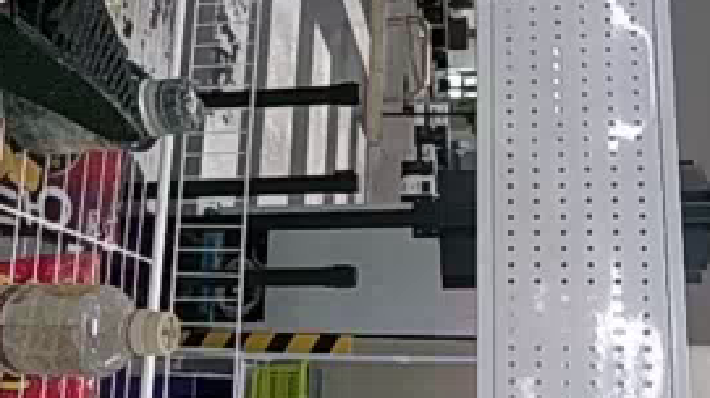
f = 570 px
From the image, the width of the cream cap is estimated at 3 cm.
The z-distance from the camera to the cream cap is 37 cm.
